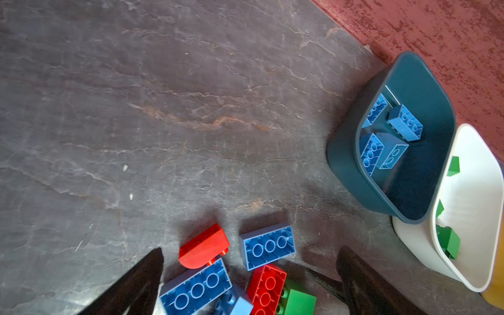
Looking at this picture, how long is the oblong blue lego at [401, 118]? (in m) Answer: 0.073 m
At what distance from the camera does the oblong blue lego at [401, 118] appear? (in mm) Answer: 324 mm
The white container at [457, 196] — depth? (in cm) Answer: 37.5 cm
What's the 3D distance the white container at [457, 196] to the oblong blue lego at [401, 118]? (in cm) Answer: 22.3 cm
